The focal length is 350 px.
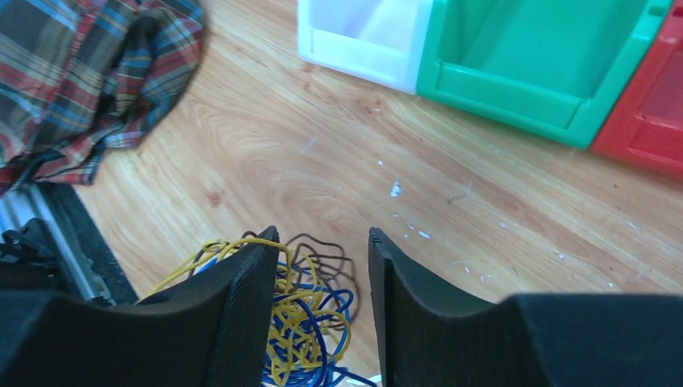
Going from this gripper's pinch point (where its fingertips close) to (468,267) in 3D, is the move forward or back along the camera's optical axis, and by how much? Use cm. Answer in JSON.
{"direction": "forward", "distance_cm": 9.0}

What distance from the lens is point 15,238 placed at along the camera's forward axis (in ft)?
1.237

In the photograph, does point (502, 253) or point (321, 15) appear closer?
point (502, 253)

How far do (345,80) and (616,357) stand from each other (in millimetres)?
323

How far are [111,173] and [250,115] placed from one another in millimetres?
184

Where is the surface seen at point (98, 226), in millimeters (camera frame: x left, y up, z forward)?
(261, -39, 373)

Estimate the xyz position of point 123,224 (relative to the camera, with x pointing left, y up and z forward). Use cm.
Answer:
(22.6, -3.5, 36.2)

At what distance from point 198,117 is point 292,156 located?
0.444ft

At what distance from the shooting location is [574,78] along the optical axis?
0.846 feet

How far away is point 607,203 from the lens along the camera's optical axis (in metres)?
0.225

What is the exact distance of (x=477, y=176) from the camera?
0.849ft

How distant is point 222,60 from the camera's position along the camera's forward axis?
398 millimetres

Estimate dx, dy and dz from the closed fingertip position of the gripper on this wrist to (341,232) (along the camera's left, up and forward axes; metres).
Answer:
(-0.008, -0.013, 0.130)

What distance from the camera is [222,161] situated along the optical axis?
346 millimetres

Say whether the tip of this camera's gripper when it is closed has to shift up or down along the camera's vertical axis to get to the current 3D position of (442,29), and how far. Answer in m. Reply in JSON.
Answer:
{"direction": "up", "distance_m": 0.129}

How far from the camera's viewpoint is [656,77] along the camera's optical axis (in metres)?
0.181

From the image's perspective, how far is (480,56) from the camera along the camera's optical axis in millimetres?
289

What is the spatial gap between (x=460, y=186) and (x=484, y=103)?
2.43 inches

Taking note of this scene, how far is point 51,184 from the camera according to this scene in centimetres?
43.0

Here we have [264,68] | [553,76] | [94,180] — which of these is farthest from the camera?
[94,180]

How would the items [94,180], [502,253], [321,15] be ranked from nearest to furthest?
[502,253]
[321,15]
[94,180]

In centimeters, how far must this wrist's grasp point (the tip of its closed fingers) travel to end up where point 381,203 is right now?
13.4

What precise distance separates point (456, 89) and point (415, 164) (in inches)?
2.51

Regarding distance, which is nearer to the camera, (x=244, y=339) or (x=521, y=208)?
(x=244, y=339)

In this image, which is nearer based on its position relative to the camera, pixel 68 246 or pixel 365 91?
pixel 365 91

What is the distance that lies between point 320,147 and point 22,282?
0.307 meters

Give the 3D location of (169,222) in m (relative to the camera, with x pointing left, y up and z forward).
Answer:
(0.167, -0.031, 0.342)
